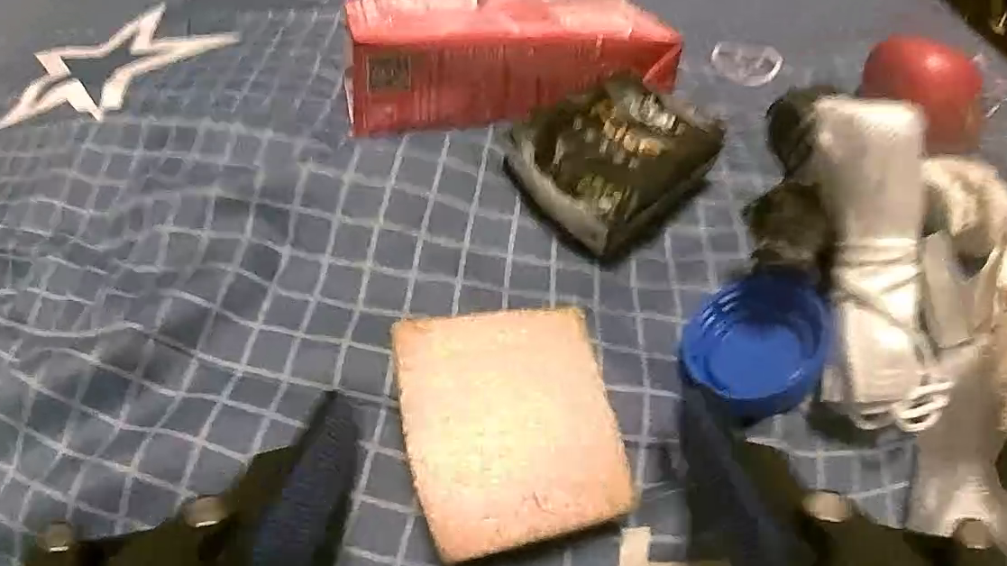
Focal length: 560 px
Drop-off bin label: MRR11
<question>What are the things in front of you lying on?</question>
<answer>A dark blue cloth with pale grid lines</answer>
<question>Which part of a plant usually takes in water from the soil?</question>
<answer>The roots</answer>
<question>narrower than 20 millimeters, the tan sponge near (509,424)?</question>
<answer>no</answer>
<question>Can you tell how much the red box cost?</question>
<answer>No, I can't tell its price from what I see.</answer>
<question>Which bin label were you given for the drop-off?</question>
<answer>MRR11</answer>
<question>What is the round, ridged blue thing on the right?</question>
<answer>It looks like a plastic bottle cap or lid.</answer>
